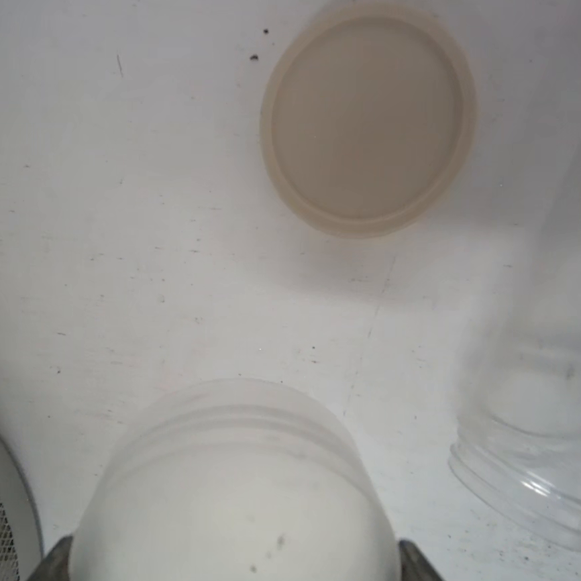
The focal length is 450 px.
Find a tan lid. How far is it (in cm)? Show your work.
Pixel: (370, 94)
Opposite edges: (293, 41), (438, 193)
Span in pixels = √((438 − 293)² + (193 − 41)²) = 210 px
Physical span ≈ 8.2 cm
Depth = focal length × physical span ÷ span in pixels = 450 × 8.2 ÷ 210 = 17.6 cm
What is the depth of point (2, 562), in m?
0.215
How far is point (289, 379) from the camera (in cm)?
20.5
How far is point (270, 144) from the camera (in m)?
0.189
